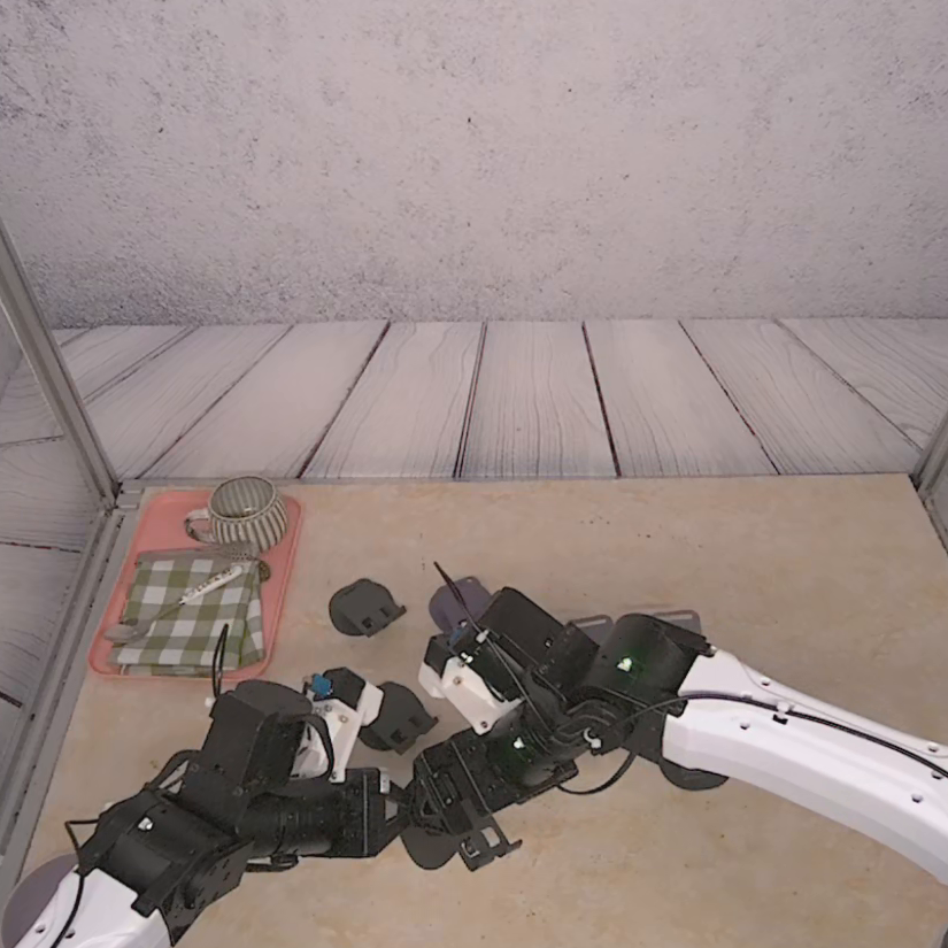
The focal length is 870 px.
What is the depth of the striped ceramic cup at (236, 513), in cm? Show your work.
Endpoints: (186, 513), (287, 513)
Actual size ≈ 13.0 cm
Size in the image = 287 - 186 = 101 px
Distance from the camera = focal length * actual size / size in the image = 870 * 13.0 / 101 = 112.0 cm
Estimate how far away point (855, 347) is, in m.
1.109
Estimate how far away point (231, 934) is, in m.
0.845
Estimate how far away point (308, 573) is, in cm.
114.0
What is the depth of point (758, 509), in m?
1.214
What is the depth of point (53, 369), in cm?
109.4
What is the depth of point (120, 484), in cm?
126.7
